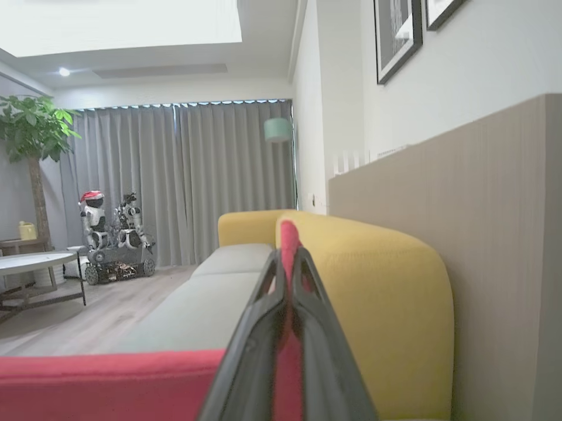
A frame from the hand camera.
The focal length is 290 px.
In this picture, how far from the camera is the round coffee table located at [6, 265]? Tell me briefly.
From the viewpoint of this photo, the round coffee table located at [6, 265] is 182.1cm away.
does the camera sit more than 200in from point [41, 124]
no
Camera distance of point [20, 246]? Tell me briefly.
The distance between the lens and point [20, 246] is 257.6cm.
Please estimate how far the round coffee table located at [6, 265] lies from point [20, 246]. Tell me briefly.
The distance of the round coffee table located at [6, 265] from point [20, 246] is about 95.6cm.
